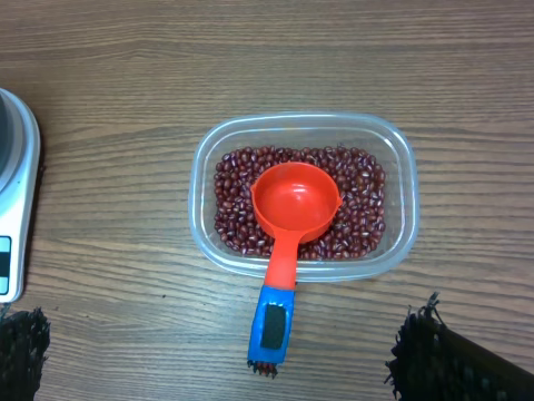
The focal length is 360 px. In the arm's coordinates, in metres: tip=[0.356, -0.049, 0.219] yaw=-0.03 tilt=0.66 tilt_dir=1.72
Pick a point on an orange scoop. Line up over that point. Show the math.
Orange scoop: at (297, 201)
Spot straight below the gripper: (257, 301)
Offset right in the image ≈ 0.031 m
Offset up in the image ≈ 0.077 m
Image right, in the arm's axes = (cos(yaw), sin(yaw)) = (cos(-0.03), sin(-0.03)) = (1.000, -0.030)
Image up, in the arm's axes = (-sin(yaw), cos(yaw)) = (0.030, 1.000)
Move = offset right × image right + offset up × image up = 0.031 × (1.000, -0.030) + 0.077 × (0.030, 1.000) = (0.033, 0.076) m
Target = tip + move = (0.356, -0.049) + (0.033, 0.076) = (0.389, 0.027) m
Distance to move = √(0.033² + 0.076²) = 0.083 m
Lined up to begin with (within 0.02 m)? 0.083 ≥ 0.02, so no
